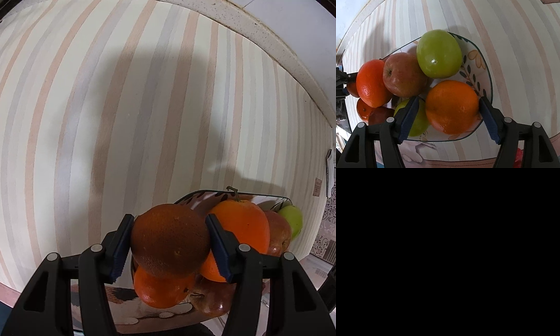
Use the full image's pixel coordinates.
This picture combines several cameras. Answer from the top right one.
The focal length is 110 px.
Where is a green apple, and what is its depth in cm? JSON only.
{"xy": [438, 53], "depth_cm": 11.1}
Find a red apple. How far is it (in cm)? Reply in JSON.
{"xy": [403, 74], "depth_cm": 11.8}
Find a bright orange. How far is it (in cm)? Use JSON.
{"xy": [452, 107], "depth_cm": 9.7}
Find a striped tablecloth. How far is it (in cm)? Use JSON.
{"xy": [519, 38], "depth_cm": 13.3}
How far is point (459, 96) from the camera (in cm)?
10.0
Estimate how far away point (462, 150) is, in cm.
14.2
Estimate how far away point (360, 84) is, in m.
0.13
